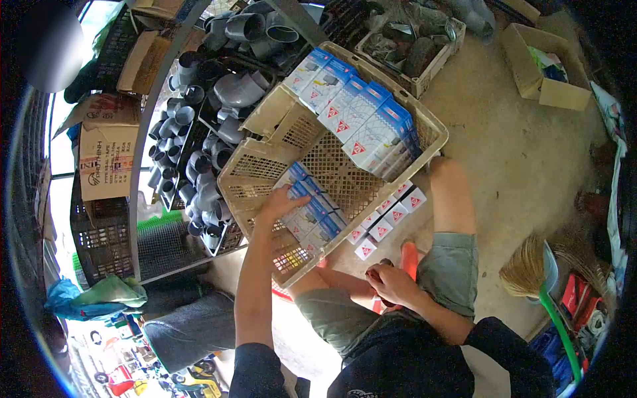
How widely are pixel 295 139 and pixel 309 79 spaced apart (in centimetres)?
26.2

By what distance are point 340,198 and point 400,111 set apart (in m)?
0.38

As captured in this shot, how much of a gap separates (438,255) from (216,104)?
1.05 m

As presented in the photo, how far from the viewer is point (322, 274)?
62.1 cm

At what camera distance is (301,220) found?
57.7 cm

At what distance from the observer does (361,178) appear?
1.988 feet

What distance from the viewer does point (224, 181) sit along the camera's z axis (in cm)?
53.0

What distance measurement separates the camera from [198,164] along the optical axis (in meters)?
0.84

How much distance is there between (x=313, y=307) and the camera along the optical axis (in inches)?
20.56

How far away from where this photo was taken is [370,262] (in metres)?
0.92

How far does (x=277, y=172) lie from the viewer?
70.0 cm

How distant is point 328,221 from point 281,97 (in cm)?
35.2

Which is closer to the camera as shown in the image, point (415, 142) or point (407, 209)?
point (415, 142)

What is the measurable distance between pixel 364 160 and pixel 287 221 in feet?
1.09

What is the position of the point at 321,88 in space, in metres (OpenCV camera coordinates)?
(-0.002, -0.234, 0.370)

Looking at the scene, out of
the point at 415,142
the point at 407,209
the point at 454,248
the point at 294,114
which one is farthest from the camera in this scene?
the point at 407,209

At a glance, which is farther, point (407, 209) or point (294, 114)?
point (407, 209)

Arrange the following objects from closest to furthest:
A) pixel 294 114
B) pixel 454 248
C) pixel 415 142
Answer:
1. pixel 454 248
2. pixel 415 142
3. pixel 294 114

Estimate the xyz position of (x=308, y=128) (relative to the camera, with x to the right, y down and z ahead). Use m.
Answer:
(-0.046, -0.237, 0.620)

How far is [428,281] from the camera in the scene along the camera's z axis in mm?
373

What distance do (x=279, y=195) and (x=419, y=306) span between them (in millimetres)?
447

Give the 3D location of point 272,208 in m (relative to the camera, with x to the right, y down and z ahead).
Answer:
(-0.130, 0.014, 0.516)
